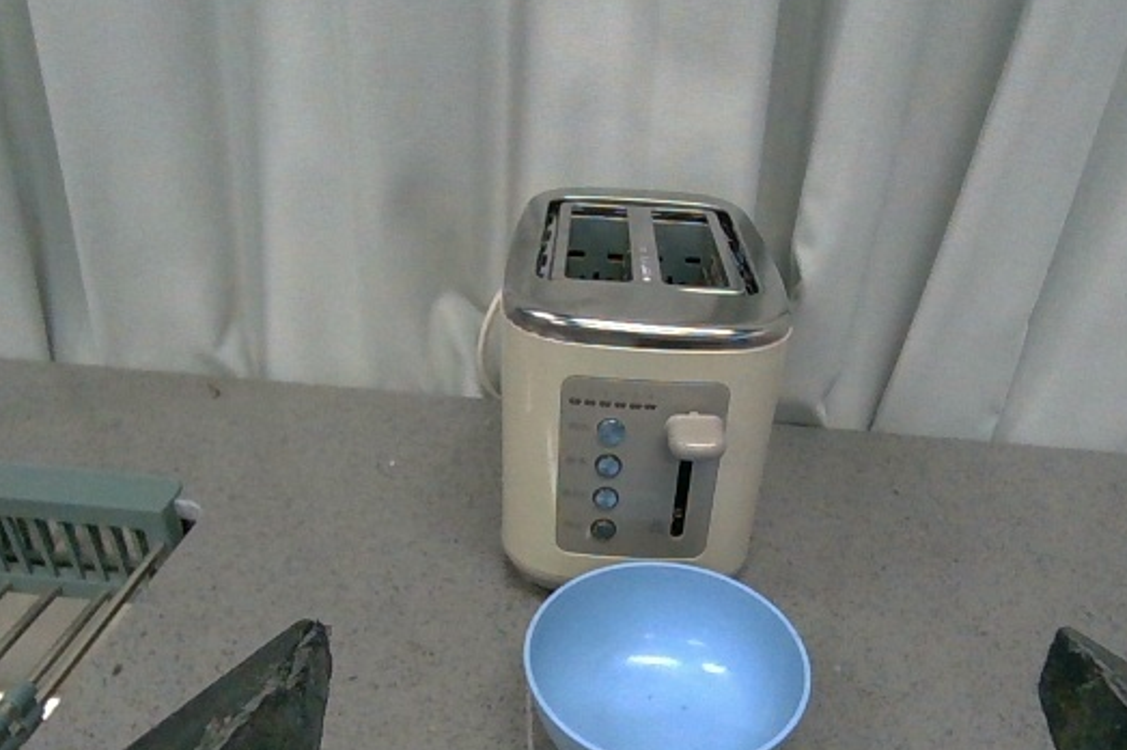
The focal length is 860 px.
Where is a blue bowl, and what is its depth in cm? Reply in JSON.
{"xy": [664, 679], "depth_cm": 46.0}
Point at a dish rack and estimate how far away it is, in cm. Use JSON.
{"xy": [16, 589], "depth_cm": 59.6}
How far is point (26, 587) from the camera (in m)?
0.597
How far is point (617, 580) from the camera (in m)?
0.457
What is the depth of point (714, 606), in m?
0.459
